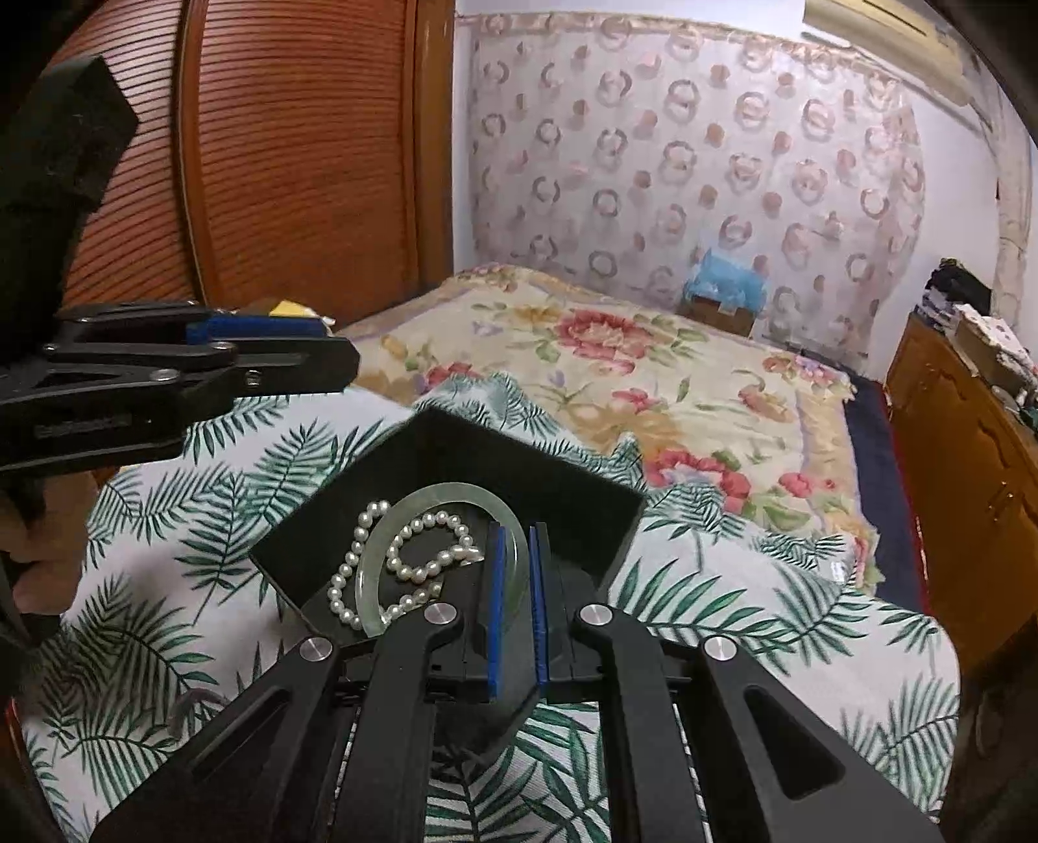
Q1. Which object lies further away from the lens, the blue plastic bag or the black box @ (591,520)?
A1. The blue plastic bag, it's more distant.

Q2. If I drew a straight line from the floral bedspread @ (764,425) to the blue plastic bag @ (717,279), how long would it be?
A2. The distance is about 1.132 m.

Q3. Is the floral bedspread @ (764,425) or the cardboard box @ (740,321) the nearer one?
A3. The floral bedspread.

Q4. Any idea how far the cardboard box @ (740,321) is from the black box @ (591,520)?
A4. 1.671 m

